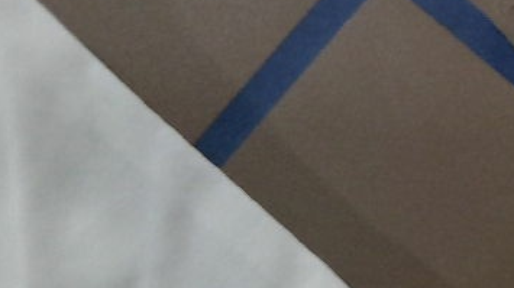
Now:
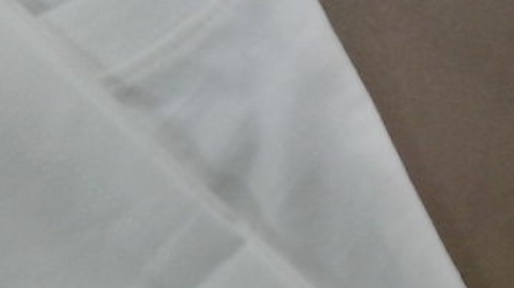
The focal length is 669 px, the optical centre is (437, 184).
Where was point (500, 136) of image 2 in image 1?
out of view
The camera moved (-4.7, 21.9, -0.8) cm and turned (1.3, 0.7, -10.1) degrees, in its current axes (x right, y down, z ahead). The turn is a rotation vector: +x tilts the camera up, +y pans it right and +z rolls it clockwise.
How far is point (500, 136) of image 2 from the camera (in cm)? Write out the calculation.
Match in image 1: out of view, so can't triangulate
Depth by eye ≈ 16.2 cm
